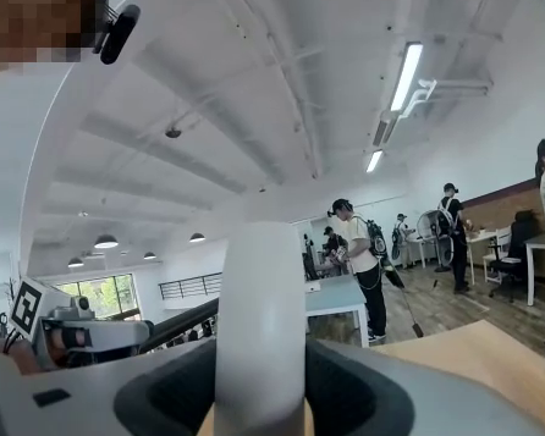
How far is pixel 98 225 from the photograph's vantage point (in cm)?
457.6

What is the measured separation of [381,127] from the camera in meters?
2.769

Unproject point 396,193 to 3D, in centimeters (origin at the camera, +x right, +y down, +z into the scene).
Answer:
(375.5, -85.3, 514.4)

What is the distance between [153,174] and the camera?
3.945 meters

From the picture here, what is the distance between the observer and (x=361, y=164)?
559.4cm

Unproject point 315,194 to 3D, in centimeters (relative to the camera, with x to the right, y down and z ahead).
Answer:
(142.3, -78.1, 608.5)

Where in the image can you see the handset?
(262, 346)

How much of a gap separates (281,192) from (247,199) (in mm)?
1238

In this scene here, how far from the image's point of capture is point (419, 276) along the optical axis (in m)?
3.386

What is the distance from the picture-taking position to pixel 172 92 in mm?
2114

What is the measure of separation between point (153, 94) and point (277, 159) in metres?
3.257

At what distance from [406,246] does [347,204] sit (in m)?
3.978

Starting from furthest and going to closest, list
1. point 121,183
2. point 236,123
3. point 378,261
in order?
point 121,183, point 236,123, point 378,261

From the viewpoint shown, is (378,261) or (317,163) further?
(317,163)

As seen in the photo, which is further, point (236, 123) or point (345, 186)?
point (345, 186)

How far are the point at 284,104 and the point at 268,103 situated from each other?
273 millimetres

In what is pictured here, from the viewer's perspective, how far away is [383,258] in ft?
6.004

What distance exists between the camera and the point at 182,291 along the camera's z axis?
5.946 metres
